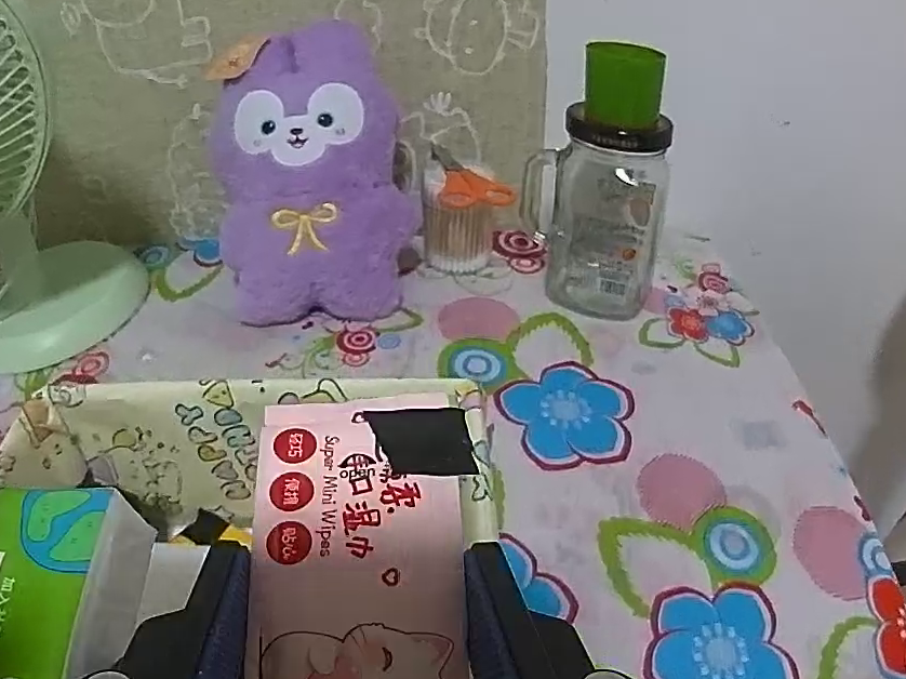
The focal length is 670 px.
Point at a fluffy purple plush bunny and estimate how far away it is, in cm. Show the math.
Pixel: (319, 221)
Opposite edges: (224, 183), (391, 165)
Apparent span = √((391 − 224)² + (183 − 165)²) = 168 px
Physical span ≈ 11.7 cm
Distance = focal length × physical span ÷ apparent span = 670 × 11.7 ÷ 168 = 46.7 cm
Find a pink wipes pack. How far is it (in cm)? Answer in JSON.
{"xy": [356, 655], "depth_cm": 11.0}
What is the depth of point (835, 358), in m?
0.612
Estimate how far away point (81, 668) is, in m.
0.101
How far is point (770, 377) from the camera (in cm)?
38.7
